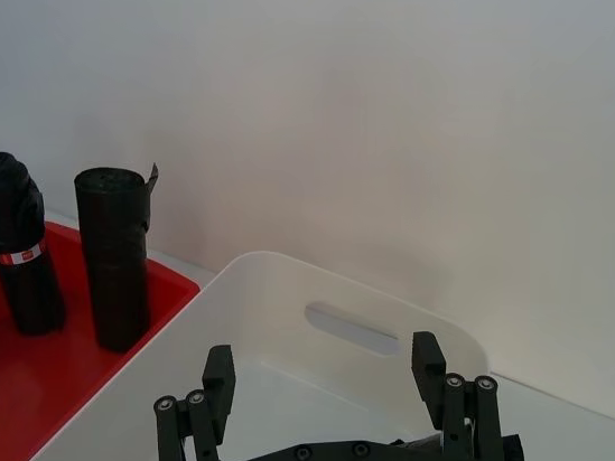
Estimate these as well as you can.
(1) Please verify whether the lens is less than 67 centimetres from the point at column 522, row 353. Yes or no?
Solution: Yes
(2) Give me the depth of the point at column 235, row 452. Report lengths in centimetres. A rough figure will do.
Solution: Around 33 centimetres
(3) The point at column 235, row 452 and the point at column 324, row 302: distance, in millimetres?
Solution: Around 128 millimetres
